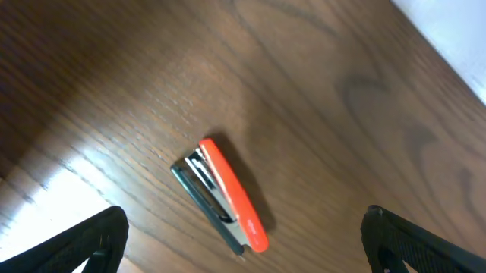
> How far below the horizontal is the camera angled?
79 degrees
